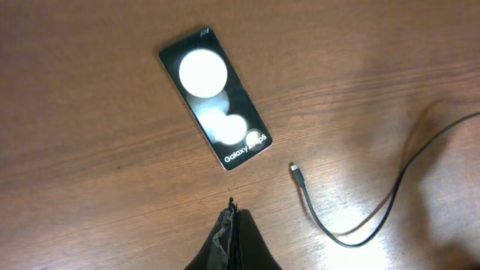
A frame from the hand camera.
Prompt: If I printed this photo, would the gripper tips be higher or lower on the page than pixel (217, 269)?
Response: In the photo, the gripper tips appear higher than pixel (217, 269).

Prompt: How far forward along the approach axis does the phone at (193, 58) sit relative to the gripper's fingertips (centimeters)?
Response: 23.2 cm or so.

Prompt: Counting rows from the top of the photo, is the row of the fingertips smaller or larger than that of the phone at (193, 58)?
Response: The row number is larger for the fingertips.

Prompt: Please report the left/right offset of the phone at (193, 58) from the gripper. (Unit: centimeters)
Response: Approximately 5.6 cm left.

